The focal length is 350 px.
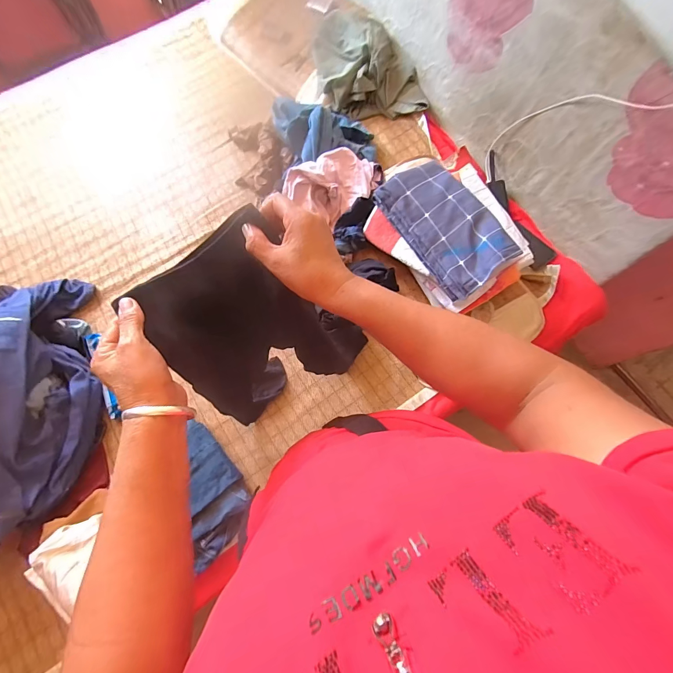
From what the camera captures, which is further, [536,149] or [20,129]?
[20,129]

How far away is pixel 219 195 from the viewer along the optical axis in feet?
3.744

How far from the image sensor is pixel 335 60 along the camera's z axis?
1.119 meters

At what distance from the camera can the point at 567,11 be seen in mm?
778

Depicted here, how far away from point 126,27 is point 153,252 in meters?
1.545

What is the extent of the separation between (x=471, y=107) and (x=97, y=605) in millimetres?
1310

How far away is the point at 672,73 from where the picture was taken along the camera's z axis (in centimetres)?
70.9

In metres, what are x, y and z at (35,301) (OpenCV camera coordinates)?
(-0.789, -0.091, 0.918)

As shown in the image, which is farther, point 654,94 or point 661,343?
point 661,343

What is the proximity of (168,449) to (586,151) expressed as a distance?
1.111m

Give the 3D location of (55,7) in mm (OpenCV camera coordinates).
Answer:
(-1244, -1460, 1552)

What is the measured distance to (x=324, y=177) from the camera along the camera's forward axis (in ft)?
3.147

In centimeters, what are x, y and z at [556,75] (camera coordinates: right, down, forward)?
(53.5, -63.5, 85.1)

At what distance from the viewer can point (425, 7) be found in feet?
3.330

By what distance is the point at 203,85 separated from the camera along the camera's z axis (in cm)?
129.5

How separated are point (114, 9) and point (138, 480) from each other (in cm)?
238.2

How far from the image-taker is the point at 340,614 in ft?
0.563

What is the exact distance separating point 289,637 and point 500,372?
242mm

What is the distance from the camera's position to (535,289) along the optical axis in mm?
1024

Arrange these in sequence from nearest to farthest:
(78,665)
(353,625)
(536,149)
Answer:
(353,625) < (78,665) < (536,149)

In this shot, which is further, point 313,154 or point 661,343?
point 661,343

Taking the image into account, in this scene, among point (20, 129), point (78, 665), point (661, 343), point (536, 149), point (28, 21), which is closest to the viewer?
point (78, 665)

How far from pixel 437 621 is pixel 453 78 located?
4.262 feet
